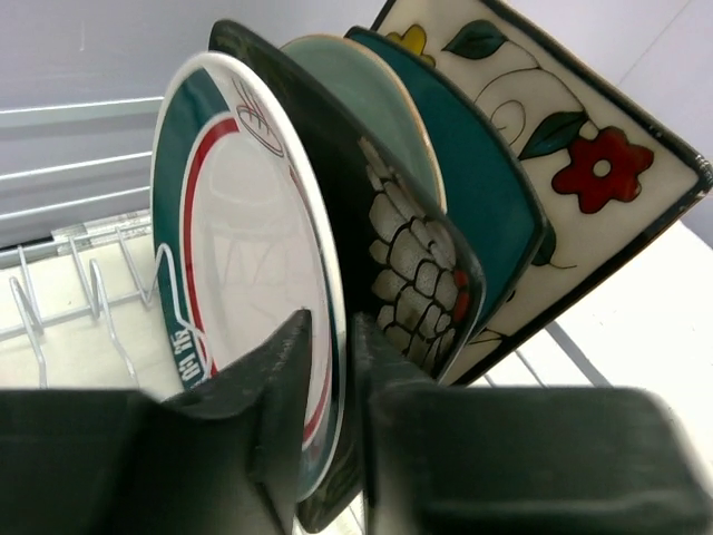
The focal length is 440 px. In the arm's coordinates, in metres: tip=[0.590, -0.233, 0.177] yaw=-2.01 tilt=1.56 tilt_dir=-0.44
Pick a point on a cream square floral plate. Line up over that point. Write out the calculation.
Cream square floral plate: at (613, 175)
Spot straight below the gripper: (332, 320)
Offset right in the picture ~ 0.124 m
Offset up in the picture ~ 0.082 m
Picture right, in the arm's axes = (cos(yaw), sin(yaw)) = (cos(-2.01), sin(-2.01)) = (-0.425, -0.905)
Picture up, in the arm's axes = (-sin(yaw), cos(yaw)) = (0.905, -0.425)
Move = offset right * picture right + offset up * picture up = 0.124 * (-0.425, -0.905) + 0.082 * (0.905, -0.425) = (0.022, -0.147) m
New position = tip + move = (0.590, -0.233) + (0.022, -0.147) = (0.612, -0.380) m
Length of the move = sqrt(0.022**2 + (-0.147)**2) = 0.149 m
Lined up before the move (within 0.02 m)? 0.149 >= 0.02, so no
